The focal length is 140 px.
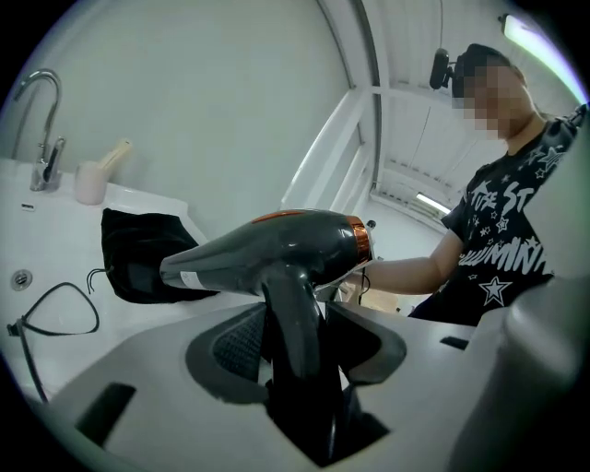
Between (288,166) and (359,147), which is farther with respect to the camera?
(359,147)

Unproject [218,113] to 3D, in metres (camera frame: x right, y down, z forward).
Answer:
(-0.344, -0.553, 0.465)

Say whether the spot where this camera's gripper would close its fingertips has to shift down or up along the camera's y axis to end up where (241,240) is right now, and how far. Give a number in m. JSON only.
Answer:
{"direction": "up", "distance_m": 0.049}

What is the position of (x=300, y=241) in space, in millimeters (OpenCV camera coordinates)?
(4, 5, 111)

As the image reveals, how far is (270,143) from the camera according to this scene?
0.781 m

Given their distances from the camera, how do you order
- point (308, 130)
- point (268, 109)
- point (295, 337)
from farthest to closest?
point (308, 130) → point (268, 109) → point (295, 337)

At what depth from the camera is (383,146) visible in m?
1.832

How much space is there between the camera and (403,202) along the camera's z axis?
10.158 ft

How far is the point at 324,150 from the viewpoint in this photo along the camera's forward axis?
1081 mm

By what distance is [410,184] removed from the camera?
7.745ft

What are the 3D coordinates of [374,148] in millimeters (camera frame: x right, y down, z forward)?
(1392, -1509, 2003)

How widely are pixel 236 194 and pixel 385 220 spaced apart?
379.4 centimetres

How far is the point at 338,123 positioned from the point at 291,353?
5.011 ft

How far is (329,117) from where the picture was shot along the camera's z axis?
1078mm

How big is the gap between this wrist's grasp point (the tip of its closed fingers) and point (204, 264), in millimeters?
100

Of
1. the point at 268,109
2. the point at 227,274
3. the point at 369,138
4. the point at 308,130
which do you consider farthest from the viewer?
the point at 369,138

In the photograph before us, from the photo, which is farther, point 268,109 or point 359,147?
point 359,147

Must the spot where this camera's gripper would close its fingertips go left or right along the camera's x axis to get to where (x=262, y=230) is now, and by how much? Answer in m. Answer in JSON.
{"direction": "left", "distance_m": 0.035}

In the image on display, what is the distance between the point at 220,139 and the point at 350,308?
0.790 meters

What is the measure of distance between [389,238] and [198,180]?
4014mm

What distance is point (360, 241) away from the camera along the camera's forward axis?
0.395 ft

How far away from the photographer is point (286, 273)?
0.348 ft

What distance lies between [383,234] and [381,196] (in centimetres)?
103.1

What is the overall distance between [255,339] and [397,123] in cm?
259.4

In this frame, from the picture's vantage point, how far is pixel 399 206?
3.090 m

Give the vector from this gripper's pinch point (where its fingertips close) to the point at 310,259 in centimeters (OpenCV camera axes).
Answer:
(0.4, -3.4, 0.0)

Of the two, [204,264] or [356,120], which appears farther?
[356,120]
